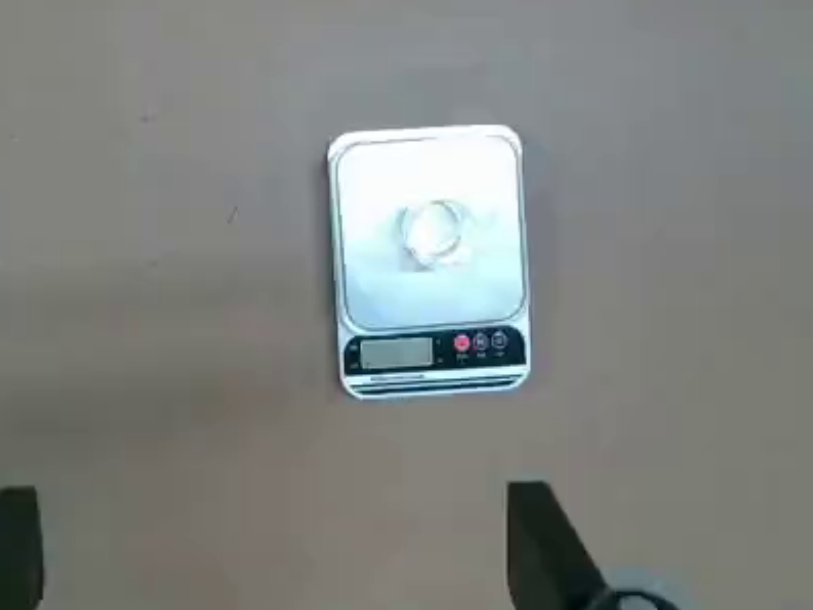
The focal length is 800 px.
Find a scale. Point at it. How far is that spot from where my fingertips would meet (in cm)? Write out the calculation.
Where the fingertips would meet: pixel (280, 488), depth ≈ 15.6 cm
Scale: pixel (429, 218), depth ≈ 58.9 cm
Ahead = object depth − fingertip depth = 58.9 − 15.6 = 43.3 cm
Right of the fingertips ≈ 8.6 cm
Down from the fingertips ≈ -4.9 cm
Straight-line distance = √(ahead² + right² + down²) = √(43.3² + 8.6² + (-4.9)²) = 44.4 cm
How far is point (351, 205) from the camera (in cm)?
58.8
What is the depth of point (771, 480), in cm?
63.8
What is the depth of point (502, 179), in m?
0.590
